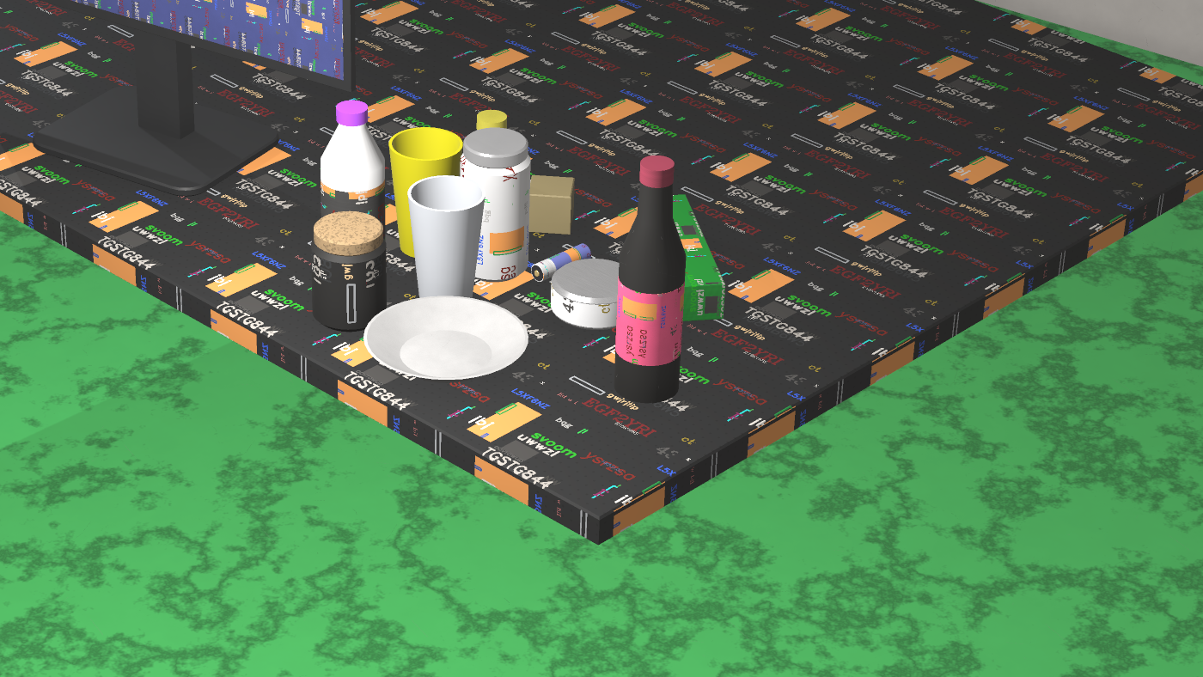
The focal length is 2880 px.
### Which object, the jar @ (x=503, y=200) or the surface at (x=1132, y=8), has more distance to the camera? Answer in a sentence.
Given the jar @ (x=503, y=200) and the surface at (x=1132, y=8), the farther one from the lens is the surface at (x=1132, y=8).

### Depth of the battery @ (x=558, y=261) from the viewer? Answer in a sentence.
Seen from the camera, the battery @ (x=558, y=261) lies at a depth of 9.2 feet.

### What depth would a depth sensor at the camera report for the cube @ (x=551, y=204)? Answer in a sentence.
The distance between the lens and the cube @ (x=551, y=204) is 9.5 feet.

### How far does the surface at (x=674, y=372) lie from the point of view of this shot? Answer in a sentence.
From the lens, the surface at (x=674, y=372) is about 8.6 feet away.

